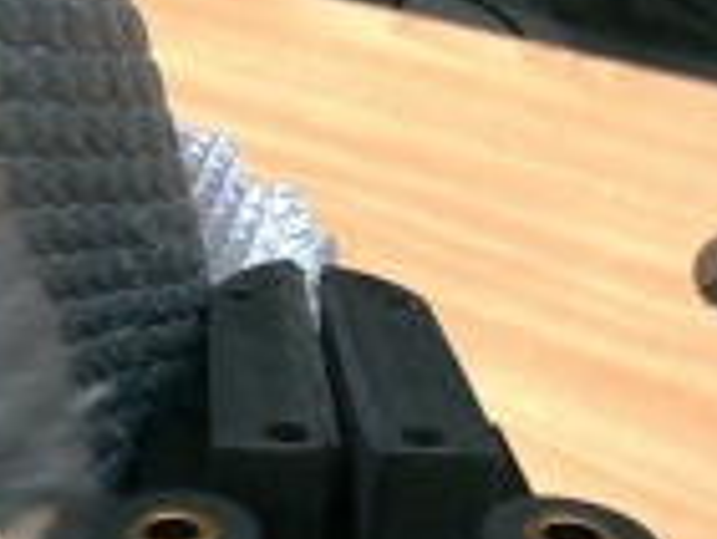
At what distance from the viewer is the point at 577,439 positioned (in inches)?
9.54

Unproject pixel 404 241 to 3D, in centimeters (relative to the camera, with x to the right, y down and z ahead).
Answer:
(1.1, -0.7, 29.4)

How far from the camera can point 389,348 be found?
0.310 ft

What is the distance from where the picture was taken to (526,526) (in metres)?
0.073

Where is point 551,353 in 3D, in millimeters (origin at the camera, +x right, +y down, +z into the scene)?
(43, 20, 263)

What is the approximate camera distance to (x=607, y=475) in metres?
0.234

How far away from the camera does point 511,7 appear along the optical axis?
177.9 cm

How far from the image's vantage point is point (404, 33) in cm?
38.1

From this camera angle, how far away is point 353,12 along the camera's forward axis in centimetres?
39.2

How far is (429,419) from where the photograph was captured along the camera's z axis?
0.083 meters

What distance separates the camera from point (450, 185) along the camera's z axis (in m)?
0.313

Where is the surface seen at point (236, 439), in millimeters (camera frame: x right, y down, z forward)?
(-9, 12, 79)
